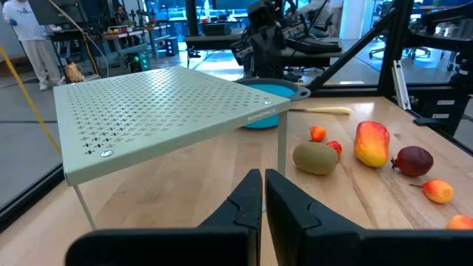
- Which sideways move, left or right, lines the gripper up with the oval brown-green fruit @ (314,155)?
a) left b) right
- b
- choose left or right: which way must the tiny orange-red fruit @ (437,188) move to be horizontally centred in the image?
a) right b) left
- b
